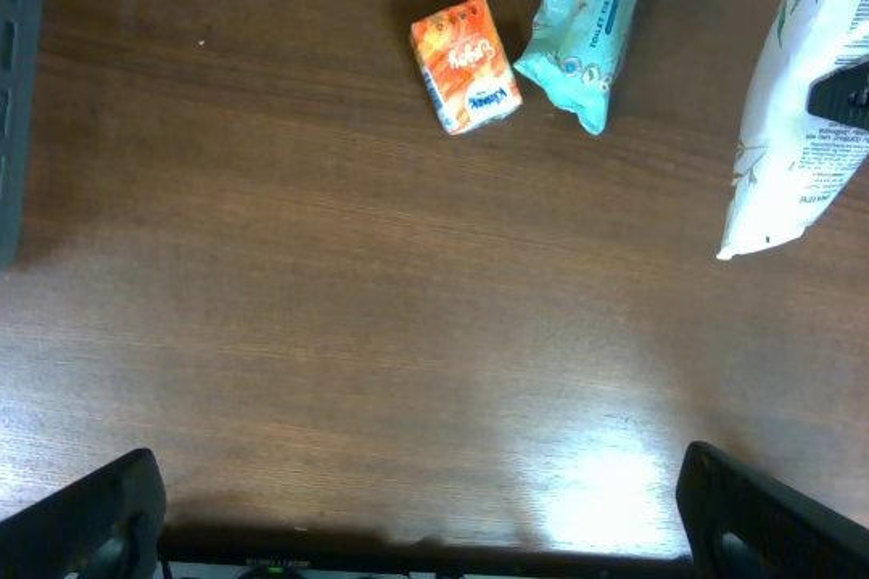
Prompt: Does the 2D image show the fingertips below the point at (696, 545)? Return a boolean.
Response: False.

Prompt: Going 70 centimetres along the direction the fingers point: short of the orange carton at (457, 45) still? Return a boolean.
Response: False

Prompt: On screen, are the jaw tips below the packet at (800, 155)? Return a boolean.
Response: True.

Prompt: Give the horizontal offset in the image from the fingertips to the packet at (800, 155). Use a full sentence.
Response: Lining my fingers up with the packet at (800, 155) takes a sideways move of 19.9 centimetres right.

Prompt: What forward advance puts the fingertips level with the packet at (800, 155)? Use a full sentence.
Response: The forward offset of the packet at (800, 155) from the gripper's fingertips along the gripper's pointing direction is 20.7 centimetres.

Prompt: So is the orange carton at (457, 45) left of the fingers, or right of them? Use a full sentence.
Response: In this image, the orange carton at (457, 45) sits on the gripper's right.

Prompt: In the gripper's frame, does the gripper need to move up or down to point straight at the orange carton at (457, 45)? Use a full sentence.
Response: In the gripper frame, the vertical direction toward the orange carton at (457, 45) is up.

